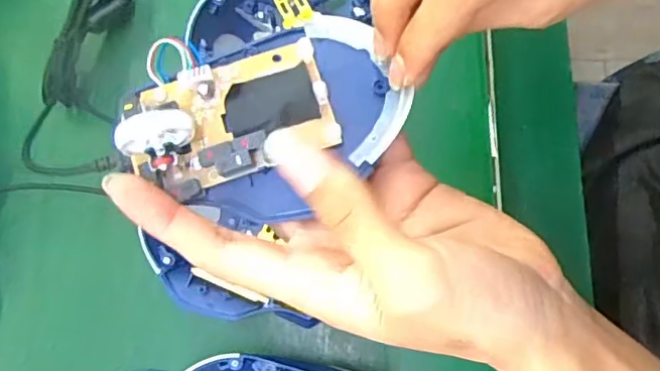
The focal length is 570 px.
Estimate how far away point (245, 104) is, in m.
0.216
